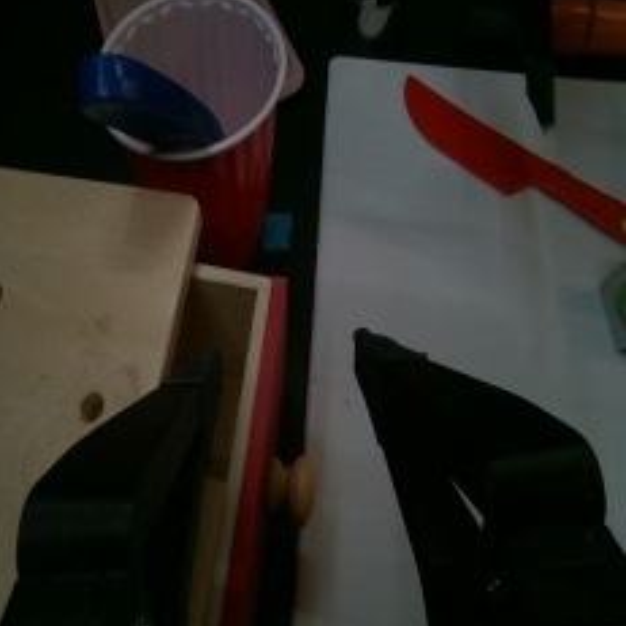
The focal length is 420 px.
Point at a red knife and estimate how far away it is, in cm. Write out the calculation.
Position in the image: (483, 150)
Edges: (499, 187), (523, 148)
Span in pixels = sqrt((523 - 499)**2 + (187 - 148)**2) = 46 px
Actual span ~ 3.1 cm
Depth = focal length * actual span / span in pixels = 420 * 3.1 / 46 = 28.3 cm
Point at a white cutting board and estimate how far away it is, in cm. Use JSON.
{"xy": [415, 250], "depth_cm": 26.0}
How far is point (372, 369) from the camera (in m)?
0.128
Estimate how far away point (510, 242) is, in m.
0.260
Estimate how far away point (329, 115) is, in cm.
30.5
